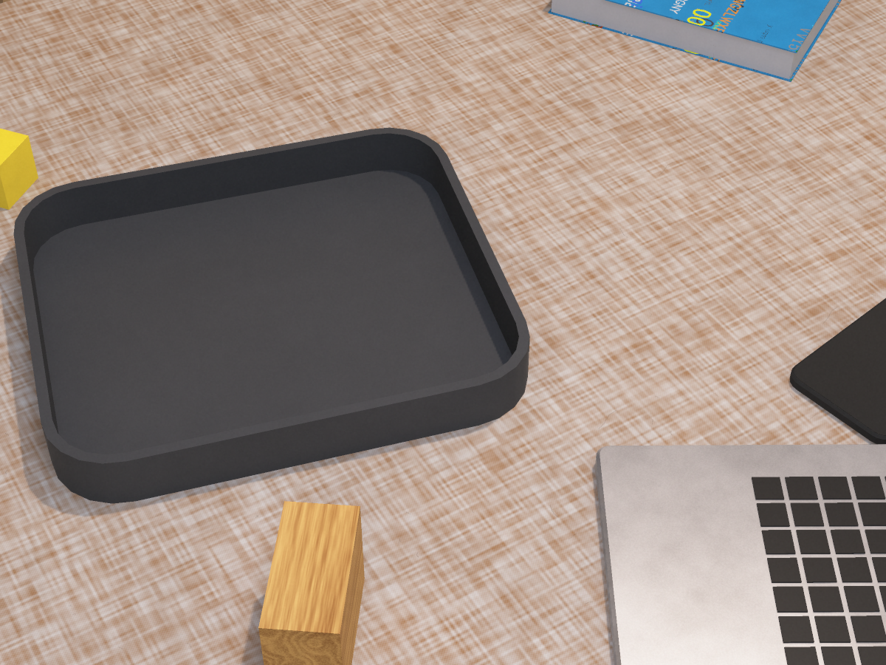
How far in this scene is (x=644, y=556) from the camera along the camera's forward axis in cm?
83.9

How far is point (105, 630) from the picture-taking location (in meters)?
0.820

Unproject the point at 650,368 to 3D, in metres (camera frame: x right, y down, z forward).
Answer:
(0.129, 0.022, 0.957)

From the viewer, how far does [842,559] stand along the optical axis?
0.836m

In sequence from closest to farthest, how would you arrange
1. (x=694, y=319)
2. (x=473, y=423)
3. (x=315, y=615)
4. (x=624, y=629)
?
1. (x=315, y=615)
2. (x=624, y=629)
3. (x=473, y=423)
4. (x=694, y=319)

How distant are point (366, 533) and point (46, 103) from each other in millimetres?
478

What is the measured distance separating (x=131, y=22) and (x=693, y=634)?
0.700 metres

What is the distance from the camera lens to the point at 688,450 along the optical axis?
0.893m

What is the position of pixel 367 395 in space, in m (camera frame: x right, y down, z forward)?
(-0.046, 0.038, 0.936)

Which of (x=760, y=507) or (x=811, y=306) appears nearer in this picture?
(x=760, y=507)

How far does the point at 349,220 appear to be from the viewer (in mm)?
1053

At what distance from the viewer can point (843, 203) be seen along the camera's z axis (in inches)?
42.10

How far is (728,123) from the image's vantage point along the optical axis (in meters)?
1.134

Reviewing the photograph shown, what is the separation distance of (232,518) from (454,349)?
18.2cm

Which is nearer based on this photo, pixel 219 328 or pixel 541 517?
pixel 541 517

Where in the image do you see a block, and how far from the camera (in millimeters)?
(314,587), 763 millimeters

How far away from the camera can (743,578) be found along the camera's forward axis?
82.8 cm

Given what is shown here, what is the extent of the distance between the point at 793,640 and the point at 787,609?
2.0cm
